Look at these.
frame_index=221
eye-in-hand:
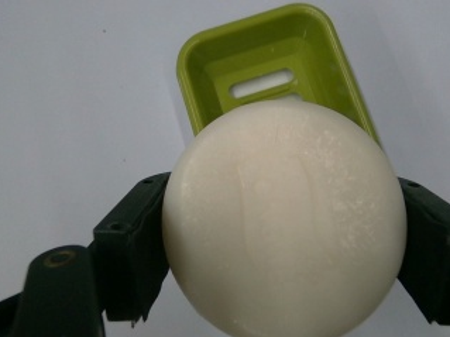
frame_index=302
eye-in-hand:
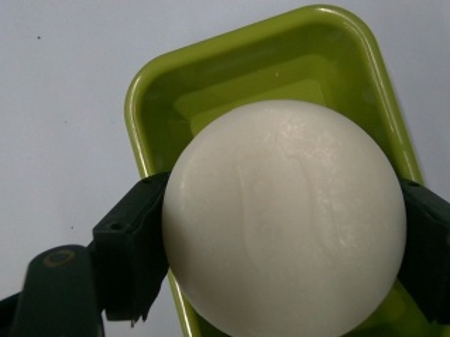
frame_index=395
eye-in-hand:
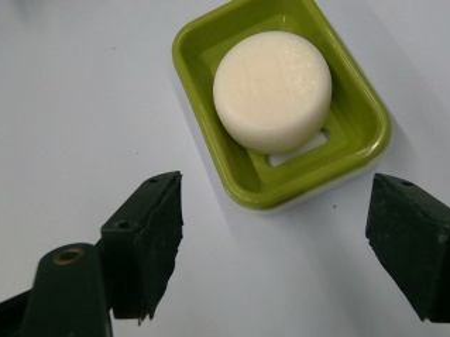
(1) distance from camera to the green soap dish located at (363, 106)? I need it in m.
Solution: The camera is separated from the green soap dish located at (363, 106) by 0.159m.
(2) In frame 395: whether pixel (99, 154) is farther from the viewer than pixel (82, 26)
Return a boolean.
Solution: False
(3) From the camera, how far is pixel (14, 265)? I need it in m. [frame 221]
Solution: Pixel (14, 265) lies at roughly 0.210m from the camera.
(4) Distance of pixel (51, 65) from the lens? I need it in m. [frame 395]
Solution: In camera coordinates, pixel (51, 65) has a depth of 0.266m.
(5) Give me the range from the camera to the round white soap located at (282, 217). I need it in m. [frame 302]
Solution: The distance between the lens and the round white soap located at (282, 217) is 0.071m.
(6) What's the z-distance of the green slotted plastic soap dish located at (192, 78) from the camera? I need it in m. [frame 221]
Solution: The depth at the green slotted plastic soap dish located at (192, 78) is 0.178m.
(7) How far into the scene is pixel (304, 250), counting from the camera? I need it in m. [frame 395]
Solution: Measured from the camera, pixel (304, 250) is 0.178m away.
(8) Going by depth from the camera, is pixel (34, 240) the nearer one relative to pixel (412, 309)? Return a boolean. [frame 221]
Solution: False
